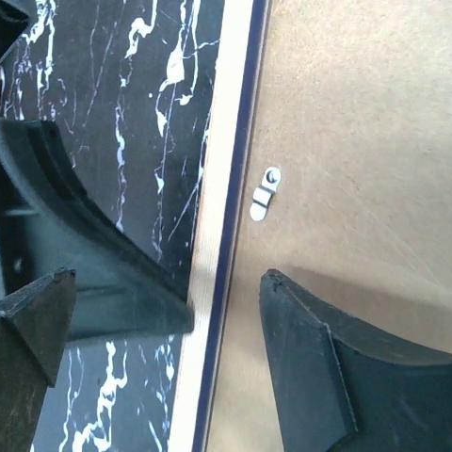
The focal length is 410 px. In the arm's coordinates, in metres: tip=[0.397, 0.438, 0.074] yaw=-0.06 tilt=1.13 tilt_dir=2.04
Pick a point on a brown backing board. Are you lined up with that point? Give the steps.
Brown backing board: pixel (418, 122)
Going straight down, the gripper lands at: (240, 271)
Error right in the image: about 0.072 m
Error up in the image: about 0.050 m
Image right, in the arm's axes = (cos(yaw), sin(yaw)) = (cos(-0.06), sin(-0.06)) = (0.998, -0.060)
Image up, in the arm's axes = (-sin(yaw), cos(yaw)) = (0.060, 0.998)
Move = error right * image right + error up * image up = 0.072 * (0.998, -0.060) + 0.050 * (0.060, 0.998) = (0.075, 0.046) m
New position = tip + move = (0.397, 0.438) + (0.075, 0.046) = (0.472, 0.484) m
Distance to move = sqrt(0.075^2 + 0.046^2) = 0.088 m
Lined up (within 0.02 m)? 0.088 >= 0.02, so no
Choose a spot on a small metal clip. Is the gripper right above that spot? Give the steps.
Small metal clip: pixel (263, 192)
Going straight down, the gripper lands at: (240, 271)
Error right in the image: about 0.013 m
Error up in the image: about 0.033 m
Image right, in the arm's axes = (cos(yaw), sin(yaw)) = (cos(-0.06), sin(-0.06)) = (0.998, -0.060)
Image up, in the arm's axes = (-sin(yaw), cos(yaw)) = (0.060, 0.998)
Move = error right * image right + error up * image up = 0.013 * (0.998, -0.060) + 0.033 * (0.060, 0.998) = (0.015, 0.032) m
New position = tip + move = (0.397, 0.438) + (0.015, 0.032) = (0.412, 0.470) m
Distance to move = sqrt(0.015^2 + 0.032^2) = 0.035 m
Lined up (within 0.02 m)? 0.035 >= 0.02, so no
